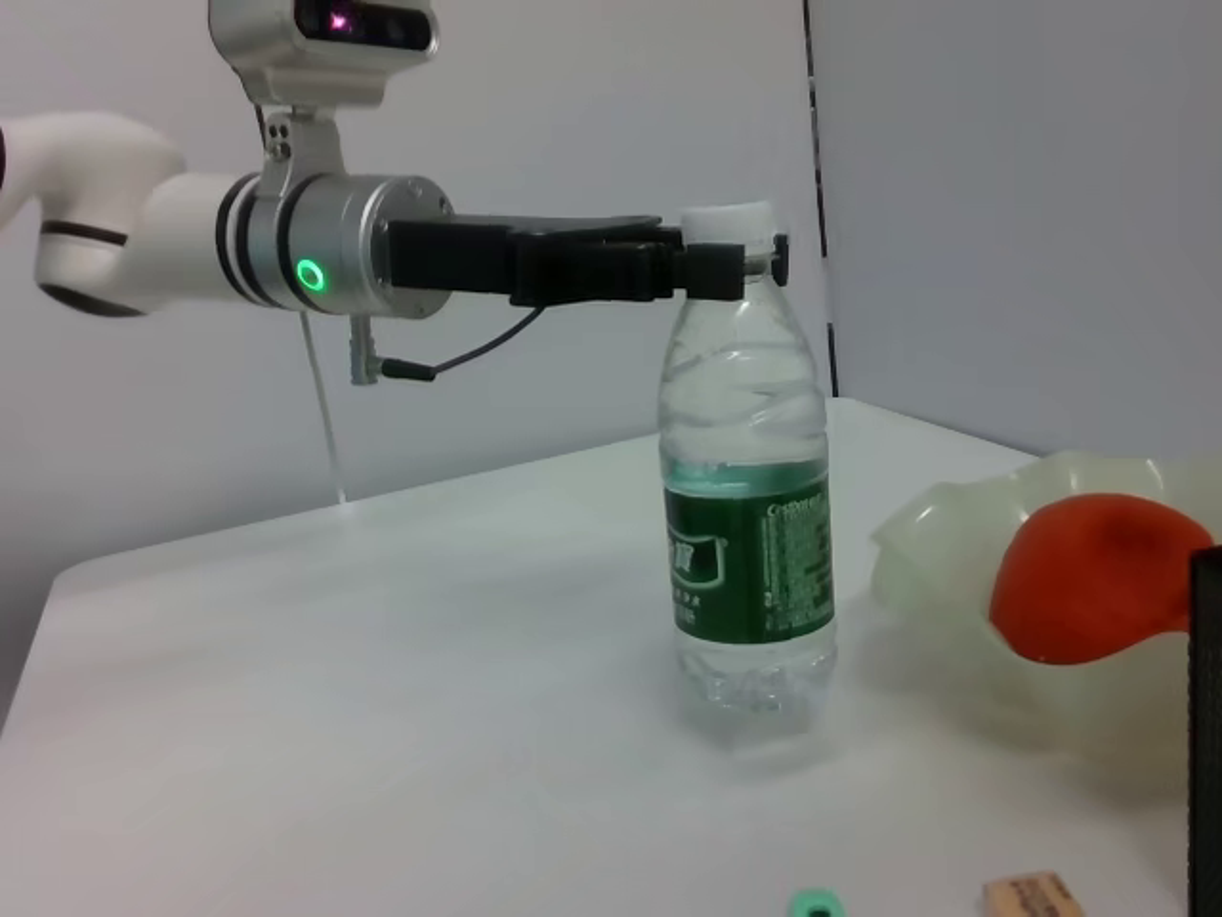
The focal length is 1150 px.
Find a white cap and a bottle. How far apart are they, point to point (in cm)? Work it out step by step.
White cap: at (739, 224), depth ≈ 38.6 cm
Bottle: at (745, 411), depth ≈ 39.5 cm
Difference across the image ≈ 6.2 cm
Depth difference = 39.5 − 38.6 = 0.9 cm
Total distance = √(difference across the image² + depth difference²) = √(6.2² + 0.9²) = 6.3 cm
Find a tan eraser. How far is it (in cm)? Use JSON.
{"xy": [1037, 889], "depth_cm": 32.2}
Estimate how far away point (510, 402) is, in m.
0.878
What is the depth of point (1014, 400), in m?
0.747
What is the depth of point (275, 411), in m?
0.828
